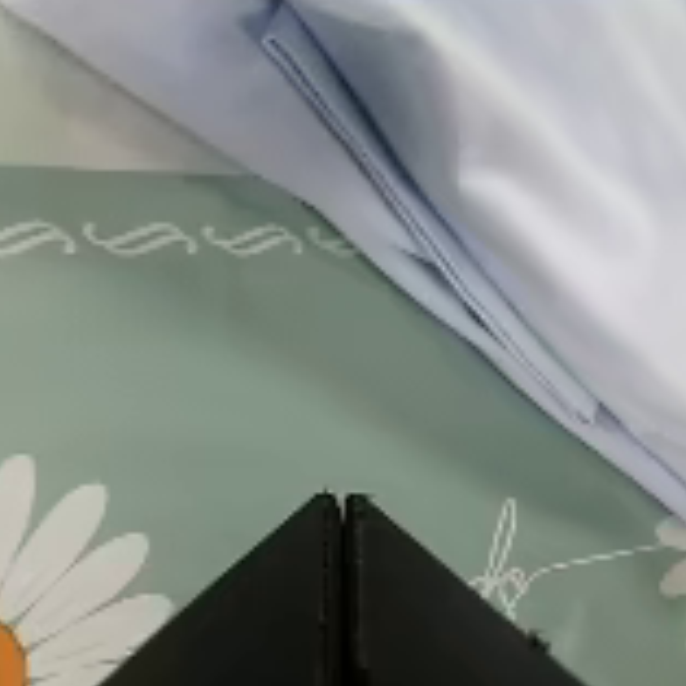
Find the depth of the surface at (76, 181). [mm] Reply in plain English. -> 283 millimetres.
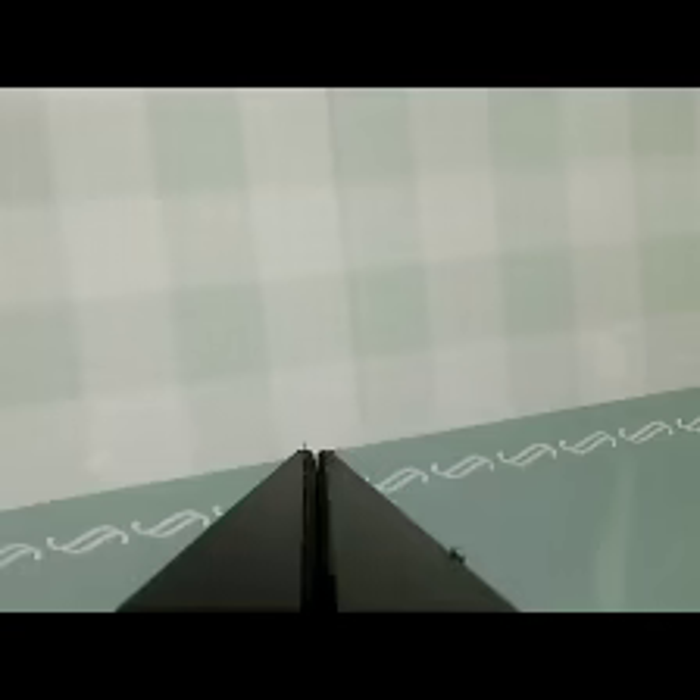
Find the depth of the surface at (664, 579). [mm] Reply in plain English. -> 397 millimetres.
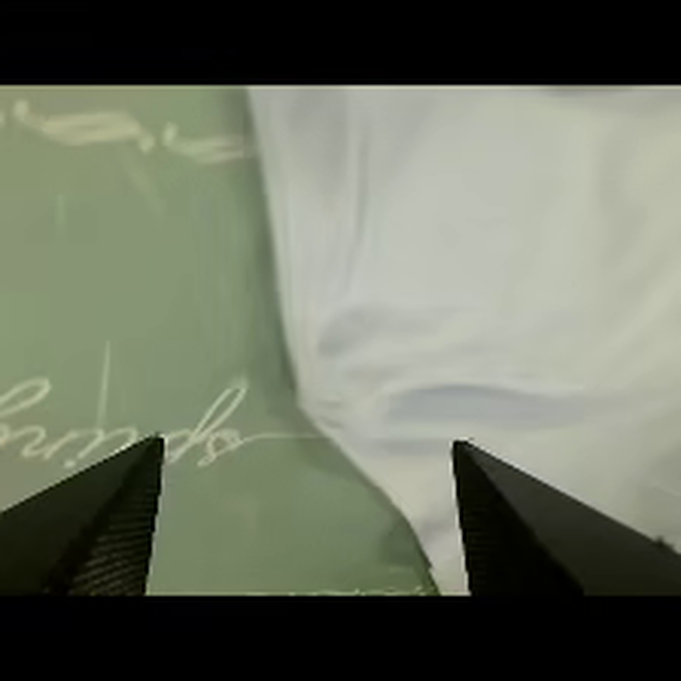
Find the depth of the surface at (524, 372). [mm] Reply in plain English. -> 295 millimetres.
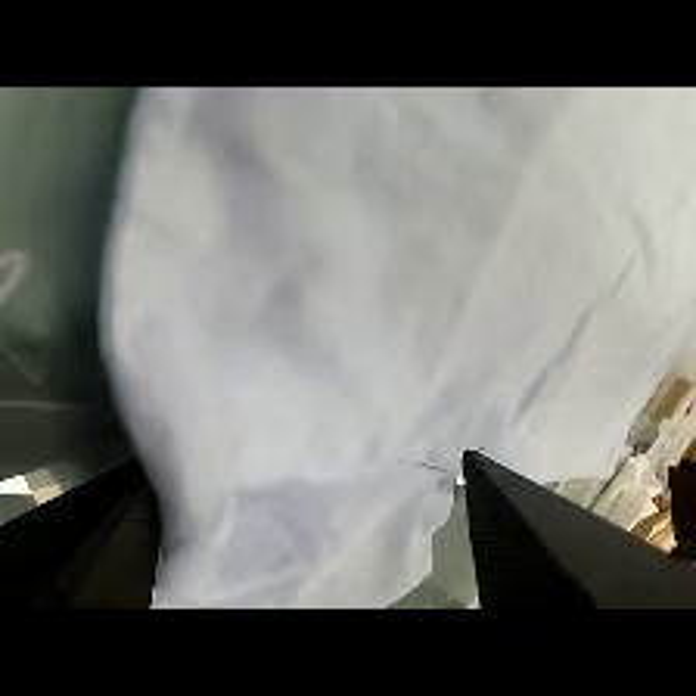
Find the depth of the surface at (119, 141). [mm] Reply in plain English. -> 126 millimetres.
